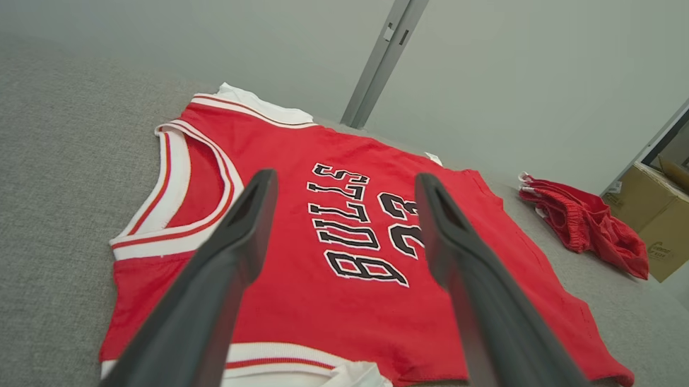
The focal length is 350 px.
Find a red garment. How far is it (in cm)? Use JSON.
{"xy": [575, 210], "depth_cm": 43.3}
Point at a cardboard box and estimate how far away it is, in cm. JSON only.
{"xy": [672, 208], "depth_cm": 96.8}
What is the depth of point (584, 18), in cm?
76.8
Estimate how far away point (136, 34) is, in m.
0.598
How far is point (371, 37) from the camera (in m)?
0.723
